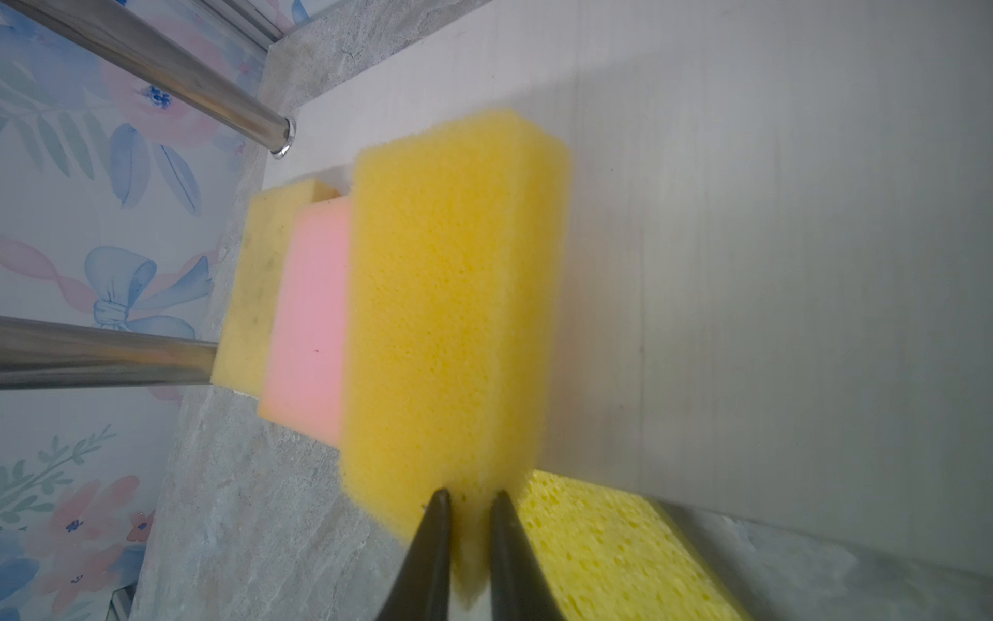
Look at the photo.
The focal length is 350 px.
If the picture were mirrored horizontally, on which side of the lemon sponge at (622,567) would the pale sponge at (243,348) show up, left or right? Right.
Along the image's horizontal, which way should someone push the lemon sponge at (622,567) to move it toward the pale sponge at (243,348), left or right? Left.
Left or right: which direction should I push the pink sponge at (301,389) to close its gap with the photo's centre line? Right.
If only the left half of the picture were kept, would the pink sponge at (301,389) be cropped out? No.
